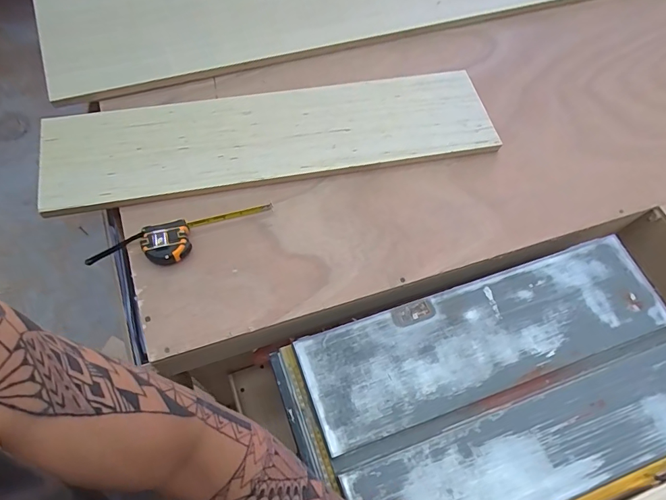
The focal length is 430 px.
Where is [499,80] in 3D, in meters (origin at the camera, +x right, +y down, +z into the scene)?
(0.321, -0.329, 0.862)

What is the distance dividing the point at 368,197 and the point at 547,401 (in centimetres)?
38.6

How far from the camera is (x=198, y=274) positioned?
615mm

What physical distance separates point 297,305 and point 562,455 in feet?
1.293

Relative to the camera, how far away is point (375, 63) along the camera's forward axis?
2.709 feet

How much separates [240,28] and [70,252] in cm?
107.0

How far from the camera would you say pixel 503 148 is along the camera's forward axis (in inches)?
31.04

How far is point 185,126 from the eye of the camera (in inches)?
27.37

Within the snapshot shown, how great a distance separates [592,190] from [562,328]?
0.276m

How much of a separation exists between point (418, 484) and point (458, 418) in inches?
3.88

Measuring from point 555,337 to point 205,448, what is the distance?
1.693 ft

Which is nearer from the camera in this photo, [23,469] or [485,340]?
[23,469]

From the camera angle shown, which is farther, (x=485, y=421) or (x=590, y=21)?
(x=590, y=21)

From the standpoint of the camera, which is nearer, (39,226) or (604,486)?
(604,486)

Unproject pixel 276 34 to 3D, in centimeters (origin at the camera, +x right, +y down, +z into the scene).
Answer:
(-11.6, -43.9, 87.6)

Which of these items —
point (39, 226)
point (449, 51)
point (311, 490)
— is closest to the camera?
point (311, 490)

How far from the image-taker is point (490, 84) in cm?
84.9

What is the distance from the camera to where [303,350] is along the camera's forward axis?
1.944 feet

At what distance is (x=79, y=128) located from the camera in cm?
67.4

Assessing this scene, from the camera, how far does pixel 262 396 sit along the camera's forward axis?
906mm

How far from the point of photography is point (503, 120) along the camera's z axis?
815mm

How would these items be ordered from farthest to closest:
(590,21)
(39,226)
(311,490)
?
(39,226) > (590,21) > (311,490)

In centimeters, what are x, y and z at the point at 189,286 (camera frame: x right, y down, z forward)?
(-20.6, 5.2, 60.8)
